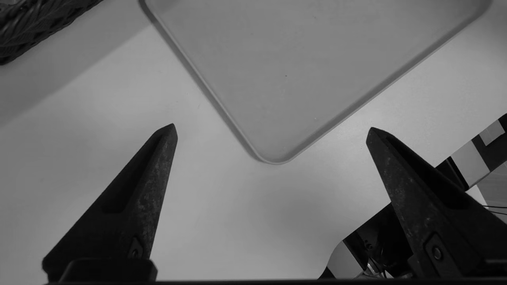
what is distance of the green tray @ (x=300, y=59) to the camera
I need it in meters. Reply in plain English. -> 0.316 m, roughly.
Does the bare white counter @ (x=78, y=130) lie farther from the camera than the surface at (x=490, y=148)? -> No.
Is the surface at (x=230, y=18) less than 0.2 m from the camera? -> No.
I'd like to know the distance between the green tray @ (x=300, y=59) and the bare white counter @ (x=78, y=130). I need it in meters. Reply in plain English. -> 0.277 m
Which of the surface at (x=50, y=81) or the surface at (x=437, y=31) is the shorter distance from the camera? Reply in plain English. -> The nearer one is the surface at (x=50, y=81).
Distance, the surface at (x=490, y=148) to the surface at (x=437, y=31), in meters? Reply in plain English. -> 0.301 m or so.
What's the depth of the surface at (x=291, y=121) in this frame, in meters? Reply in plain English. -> About 0.323 m.
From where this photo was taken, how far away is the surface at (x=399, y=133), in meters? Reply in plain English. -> Roughly 0.347 m from the viewpoint.
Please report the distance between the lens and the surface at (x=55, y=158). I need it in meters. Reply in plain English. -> It's 0.294 m away.
